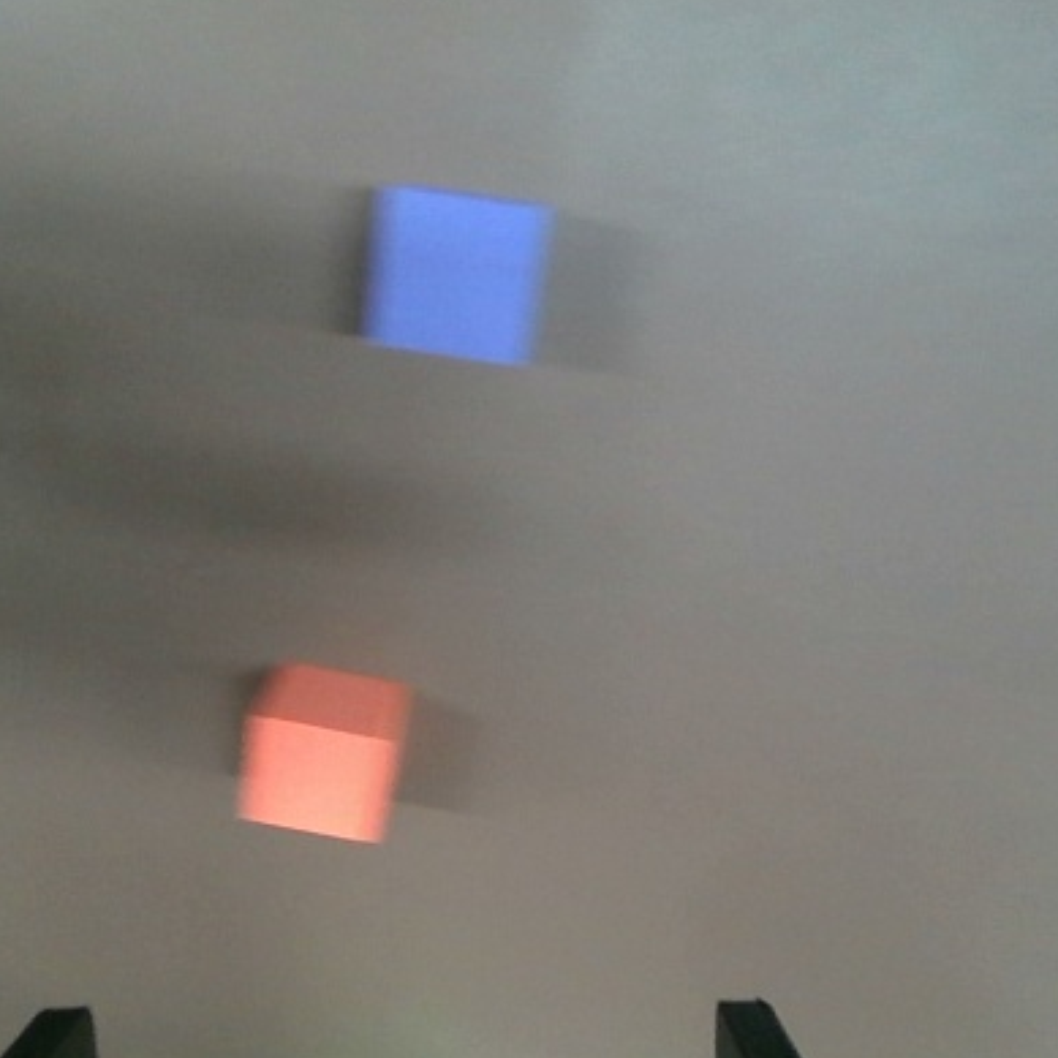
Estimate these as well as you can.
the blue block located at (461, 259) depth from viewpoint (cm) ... 40.9
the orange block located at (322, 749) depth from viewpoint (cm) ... 50.9
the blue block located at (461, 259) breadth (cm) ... 6.8
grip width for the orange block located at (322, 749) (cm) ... 7.6
